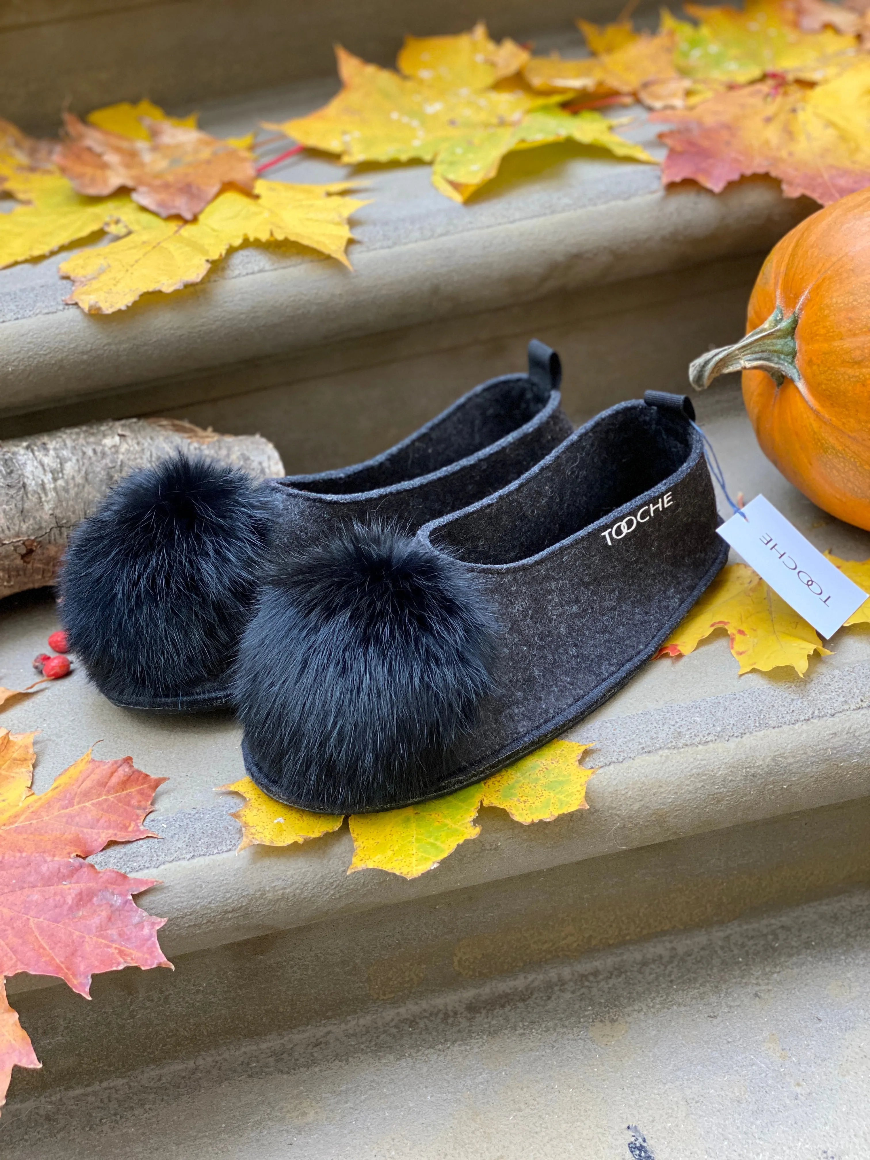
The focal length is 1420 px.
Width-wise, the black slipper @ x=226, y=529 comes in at 95 mm.
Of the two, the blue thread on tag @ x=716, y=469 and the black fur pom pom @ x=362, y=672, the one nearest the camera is the black fur pom pom.
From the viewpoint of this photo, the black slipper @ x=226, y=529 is 547 mm away.
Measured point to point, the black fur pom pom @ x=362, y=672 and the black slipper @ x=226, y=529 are 96 mm apart.
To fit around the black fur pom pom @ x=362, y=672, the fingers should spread 99 mm.
